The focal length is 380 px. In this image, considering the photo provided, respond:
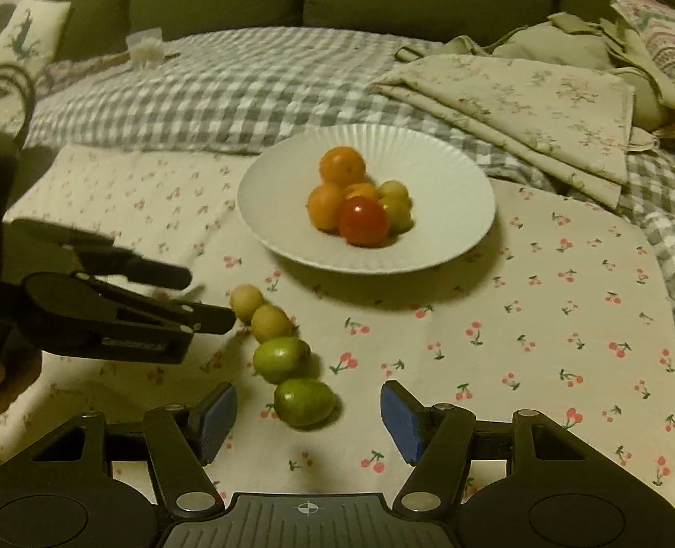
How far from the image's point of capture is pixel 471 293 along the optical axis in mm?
274

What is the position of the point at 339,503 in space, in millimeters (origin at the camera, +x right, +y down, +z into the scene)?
(1, 38, 56)

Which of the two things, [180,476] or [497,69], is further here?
[497,69]

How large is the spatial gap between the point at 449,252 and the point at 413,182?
0.381 ft

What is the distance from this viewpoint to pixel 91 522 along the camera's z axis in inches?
1.63

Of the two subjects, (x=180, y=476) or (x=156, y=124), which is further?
(x=156, y=124)

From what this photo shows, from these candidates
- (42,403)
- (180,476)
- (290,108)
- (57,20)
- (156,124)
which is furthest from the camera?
(57,20)

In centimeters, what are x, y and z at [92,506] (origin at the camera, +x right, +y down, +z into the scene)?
(-4.0, 3.8, 4.5)

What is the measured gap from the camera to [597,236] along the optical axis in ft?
0.943

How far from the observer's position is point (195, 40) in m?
0.749

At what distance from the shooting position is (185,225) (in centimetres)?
34.0

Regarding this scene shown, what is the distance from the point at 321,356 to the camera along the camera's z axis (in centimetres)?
24.3

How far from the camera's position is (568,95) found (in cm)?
39.1

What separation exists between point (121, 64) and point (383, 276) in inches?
36.75

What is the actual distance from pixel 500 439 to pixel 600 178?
1.178ft

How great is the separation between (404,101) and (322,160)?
0.455ft

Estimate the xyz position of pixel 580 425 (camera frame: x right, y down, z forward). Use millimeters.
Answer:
(153, 90, 190)

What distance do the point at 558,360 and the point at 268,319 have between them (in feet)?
0.644

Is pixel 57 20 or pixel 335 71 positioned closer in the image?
pixel 335 71

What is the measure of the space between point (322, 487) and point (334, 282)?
150mm

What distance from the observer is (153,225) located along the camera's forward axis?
34.5 centimetres

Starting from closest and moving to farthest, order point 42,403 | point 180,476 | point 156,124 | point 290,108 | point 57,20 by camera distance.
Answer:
1. point 180,476
2. point 42,403
3. point 290,108
4. point 156,124
5. point 57,20

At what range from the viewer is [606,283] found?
25.2 cm
